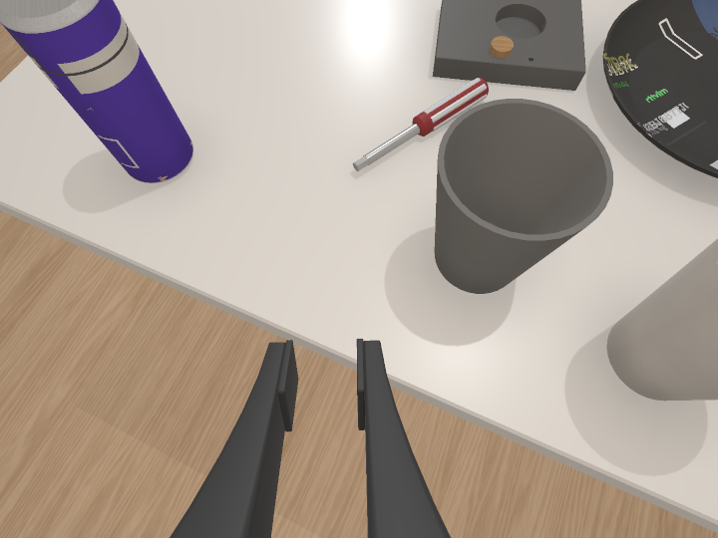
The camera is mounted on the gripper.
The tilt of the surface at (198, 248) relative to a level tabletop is 0°.
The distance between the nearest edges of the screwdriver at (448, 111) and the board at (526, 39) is 0.01 m.
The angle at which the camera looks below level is 67°.
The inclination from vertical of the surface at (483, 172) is 7°.
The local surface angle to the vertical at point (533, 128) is 7°.
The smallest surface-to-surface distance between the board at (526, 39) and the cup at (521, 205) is 0.13 m.
